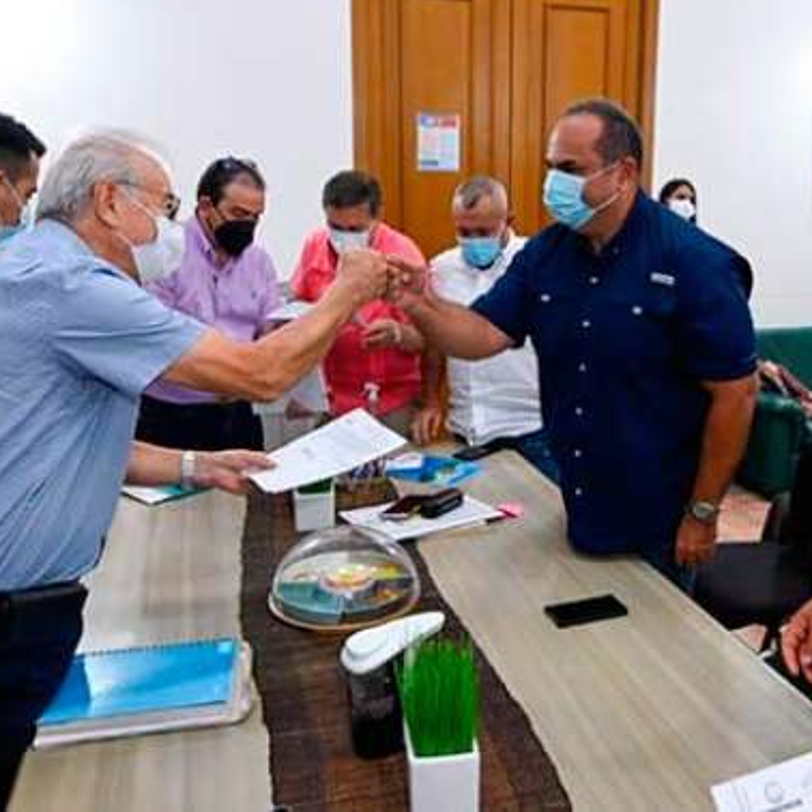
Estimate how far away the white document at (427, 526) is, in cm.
196.4
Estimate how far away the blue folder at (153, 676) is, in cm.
131.5
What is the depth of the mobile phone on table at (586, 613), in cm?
159.8
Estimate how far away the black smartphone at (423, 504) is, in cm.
201.6
